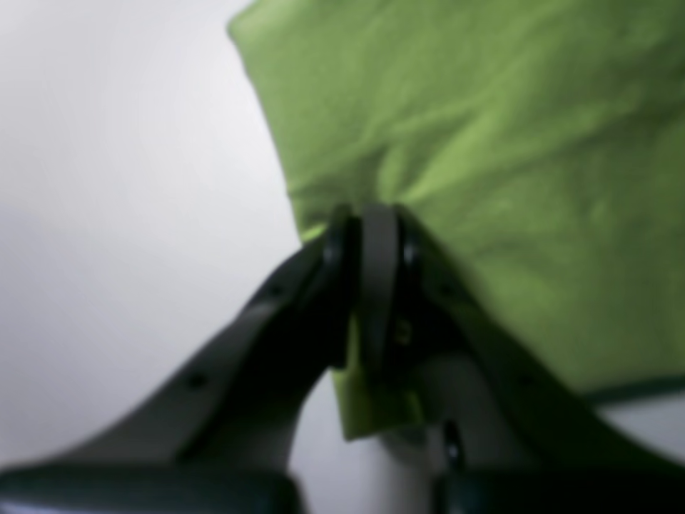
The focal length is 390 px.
### What is the distance between point (33,495) and point (4,28), measured point to point in millimeters? Return JSON.
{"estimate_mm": 260}

### depth from camera for point (353,137)
[millimeters] Return JSON.
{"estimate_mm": 120}

### Okay, point (33,495) versus point (215,268): which one's closer to the camera? Return JSON.
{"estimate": "point (33,495)"}

### how much farther is point (4,28) compared to point (617,53)
[millimeters] Return JSON.
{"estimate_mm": 109}

### Could you estimate how far point (273,166) is from the camera in millimeters? Return JSON.
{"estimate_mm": 144}

